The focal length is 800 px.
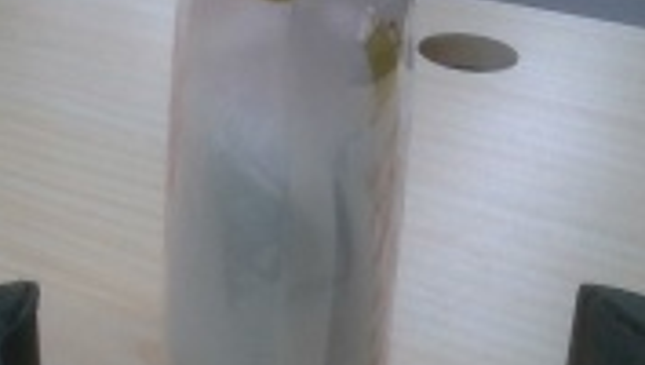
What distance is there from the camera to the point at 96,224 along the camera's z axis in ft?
0.883

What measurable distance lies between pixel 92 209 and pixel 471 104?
0.180 m

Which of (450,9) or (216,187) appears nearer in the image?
(216,187)

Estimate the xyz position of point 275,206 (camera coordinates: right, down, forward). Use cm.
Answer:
(-0.6, 0.3, 9.7)

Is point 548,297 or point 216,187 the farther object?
point 548,297

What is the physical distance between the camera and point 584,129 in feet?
1.176

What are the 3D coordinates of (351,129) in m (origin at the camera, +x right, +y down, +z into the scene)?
(0.003, -0.006, 0.097)

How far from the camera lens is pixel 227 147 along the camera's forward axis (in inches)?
3.86

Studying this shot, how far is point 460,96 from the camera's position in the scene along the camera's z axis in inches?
14.89

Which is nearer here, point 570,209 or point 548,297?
point 548,297

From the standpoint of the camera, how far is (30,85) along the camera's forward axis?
1.172ft

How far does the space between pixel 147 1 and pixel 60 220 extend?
0.719 feet

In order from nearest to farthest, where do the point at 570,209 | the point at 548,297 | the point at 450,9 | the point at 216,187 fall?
the point at 216,187 < the point at 548,297 < the point at 570,209 < the point at 450,9

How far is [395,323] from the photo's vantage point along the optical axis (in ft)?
0.784

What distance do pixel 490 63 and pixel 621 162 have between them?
0.097m

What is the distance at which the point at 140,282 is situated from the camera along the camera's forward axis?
0.801 ft

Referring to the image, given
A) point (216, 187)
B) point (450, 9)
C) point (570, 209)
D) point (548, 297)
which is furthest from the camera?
point (450, 9)

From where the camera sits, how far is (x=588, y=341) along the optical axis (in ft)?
0.316

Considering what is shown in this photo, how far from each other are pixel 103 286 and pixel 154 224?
0.037 metres

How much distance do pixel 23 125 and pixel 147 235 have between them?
0.099 m

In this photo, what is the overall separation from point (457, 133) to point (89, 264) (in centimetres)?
16.9

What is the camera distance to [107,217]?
274 millimetres

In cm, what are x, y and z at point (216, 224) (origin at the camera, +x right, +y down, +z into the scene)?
(-1.4, 0.5, 10.0)
